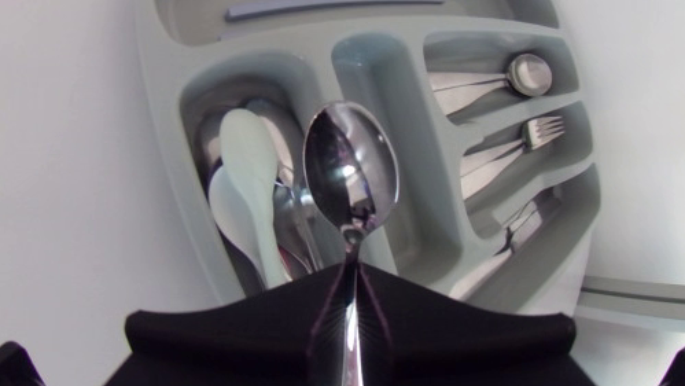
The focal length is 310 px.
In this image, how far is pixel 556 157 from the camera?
0.823ft

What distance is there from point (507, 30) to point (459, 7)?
0.075 metres

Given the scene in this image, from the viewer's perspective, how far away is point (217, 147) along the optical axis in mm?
131

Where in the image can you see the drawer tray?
(190,39)

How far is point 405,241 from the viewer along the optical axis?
17.1 centimetres

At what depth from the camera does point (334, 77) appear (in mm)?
125

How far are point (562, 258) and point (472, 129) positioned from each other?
15.7 cm

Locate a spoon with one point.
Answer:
[350, 175]

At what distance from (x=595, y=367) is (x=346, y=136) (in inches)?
42.16

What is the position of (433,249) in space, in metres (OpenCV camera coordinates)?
(0.049, 0.031, 0.164)

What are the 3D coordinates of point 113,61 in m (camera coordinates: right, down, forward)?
(-0.115, -0.064, 0.114)

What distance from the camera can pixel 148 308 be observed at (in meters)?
0.124

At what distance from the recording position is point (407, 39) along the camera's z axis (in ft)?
0.454

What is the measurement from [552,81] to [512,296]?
216mm

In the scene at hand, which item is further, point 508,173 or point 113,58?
point 508,173

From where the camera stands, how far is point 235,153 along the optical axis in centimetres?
12.0

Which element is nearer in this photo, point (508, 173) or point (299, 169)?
point (299, 169)

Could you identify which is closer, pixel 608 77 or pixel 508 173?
pixel 508 173

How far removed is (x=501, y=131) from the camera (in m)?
0.233
